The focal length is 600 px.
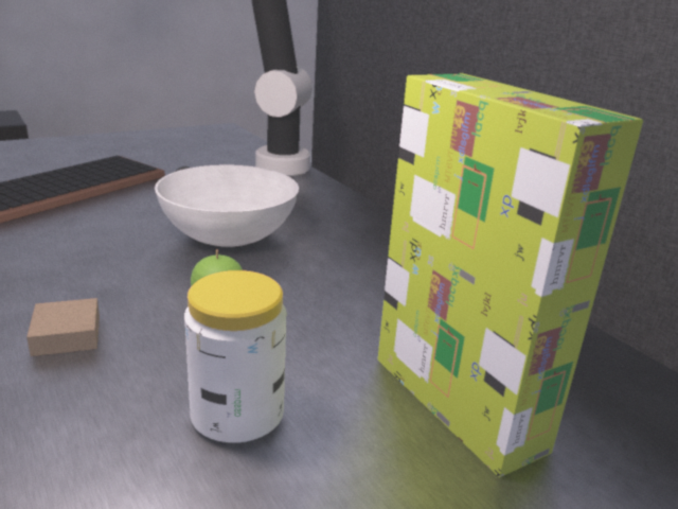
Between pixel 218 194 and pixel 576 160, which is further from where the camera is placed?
pixel 218 194

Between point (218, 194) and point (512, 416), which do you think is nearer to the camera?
point (512, 416)

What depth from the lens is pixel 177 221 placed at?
2.581ft

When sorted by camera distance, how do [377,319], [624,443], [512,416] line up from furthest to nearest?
[377,319], [624,443], [512,416]

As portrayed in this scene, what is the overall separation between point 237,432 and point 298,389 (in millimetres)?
91

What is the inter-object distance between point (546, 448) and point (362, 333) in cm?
22.7

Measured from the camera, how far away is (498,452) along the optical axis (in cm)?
47.2

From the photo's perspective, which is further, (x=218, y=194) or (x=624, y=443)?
(x=218, y=194)

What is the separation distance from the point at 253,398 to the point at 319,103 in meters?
1.205

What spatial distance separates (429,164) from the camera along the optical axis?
1.596ft

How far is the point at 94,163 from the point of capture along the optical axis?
1076mm

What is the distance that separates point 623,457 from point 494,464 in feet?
0.389

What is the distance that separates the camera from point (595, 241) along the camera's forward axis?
41.3 cm

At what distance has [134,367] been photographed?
57.7 cm

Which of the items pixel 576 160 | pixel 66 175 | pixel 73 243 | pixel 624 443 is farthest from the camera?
pixel 66 175

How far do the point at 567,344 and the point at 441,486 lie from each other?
145mm

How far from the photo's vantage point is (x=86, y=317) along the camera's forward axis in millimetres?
609

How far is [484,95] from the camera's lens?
42.7 cm

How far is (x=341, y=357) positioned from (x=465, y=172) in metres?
0.249

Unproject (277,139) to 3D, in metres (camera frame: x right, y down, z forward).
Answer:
(-0.115, -0.213, 1.117)

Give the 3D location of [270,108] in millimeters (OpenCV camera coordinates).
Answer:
(-123, -261, 1083)

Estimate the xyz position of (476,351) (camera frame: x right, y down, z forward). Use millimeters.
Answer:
(108, 76, 475)

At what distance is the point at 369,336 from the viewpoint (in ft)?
2.134
